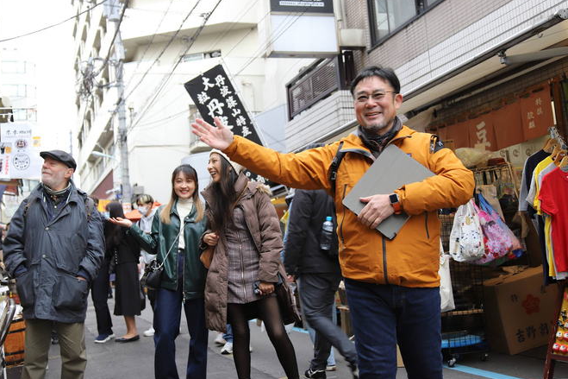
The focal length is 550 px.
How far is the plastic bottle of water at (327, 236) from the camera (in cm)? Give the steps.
Opposite edges: (329, 216), (324, 250)
Actual span ≈ 33.3 cm
Apparent span = √((329 − 324)² + (250 − 216)²) = 34 px
Distance = focal length × actual span / apparent span = 550 × 33.3 / 34 = 538.7 cm
